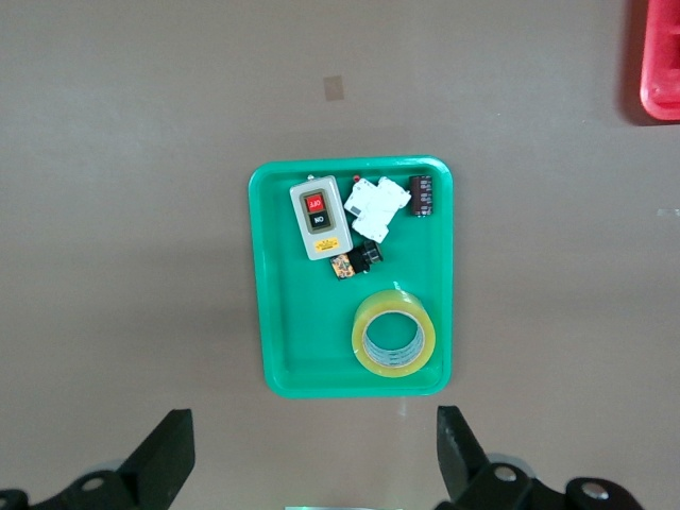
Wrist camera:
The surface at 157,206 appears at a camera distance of 569 millimeters.
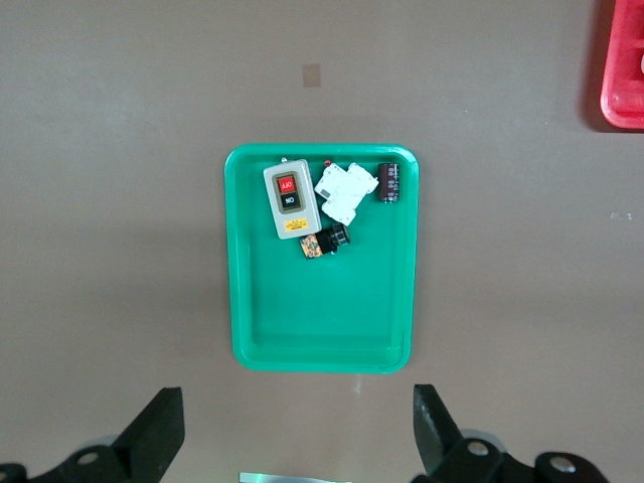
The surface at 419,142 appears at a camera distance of 537 millimeters.
